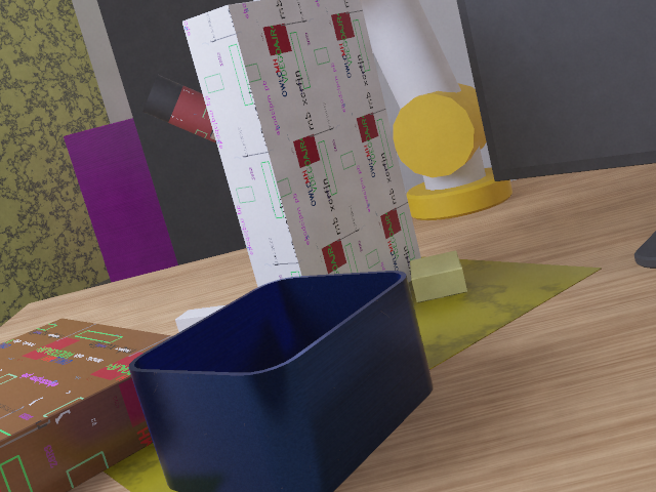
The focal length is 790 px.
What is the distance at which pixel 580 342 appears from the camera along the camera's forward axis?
55.9cm

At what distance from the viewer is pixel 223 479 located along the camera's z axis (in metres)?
0.464

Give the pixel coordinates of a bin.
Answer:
(293, 401)

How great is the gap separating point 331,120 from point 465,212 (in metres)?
0.363

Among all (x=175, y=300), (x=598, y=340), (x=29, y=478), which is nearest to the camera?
(x=29, y=478)

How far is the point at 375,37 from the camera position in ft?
3.397

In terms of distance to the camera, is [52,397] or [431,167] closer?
[52,397]

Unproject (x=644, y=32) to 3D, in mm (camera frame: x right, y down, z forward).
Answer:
(273, -185, 683)

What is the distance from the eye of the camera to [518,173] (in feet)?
2.628

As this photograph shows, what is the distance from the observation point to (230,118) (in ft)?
2.177

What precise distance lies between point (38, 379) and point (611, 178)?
744mm

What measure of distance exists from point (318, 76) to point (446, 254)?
0.214 m

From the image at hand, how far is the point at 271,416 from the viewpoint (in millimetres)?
428

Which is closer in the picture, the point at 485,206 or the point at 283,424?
the point at 283,424

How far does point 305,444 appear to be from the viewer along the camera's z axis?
43.5 centimetres

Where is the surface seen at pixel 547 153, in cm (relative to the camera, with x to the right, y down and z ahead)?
(21.5, -9.1, 77.4)

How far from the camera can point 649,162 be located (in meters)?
0.718

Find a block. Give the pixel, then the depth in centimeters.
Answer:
(438, 277), 72.5 centimeters

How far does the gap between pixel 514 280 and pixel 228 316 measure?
0.949 feet

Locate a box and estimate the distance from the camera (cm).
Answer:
[303, 137], 68.7 cm
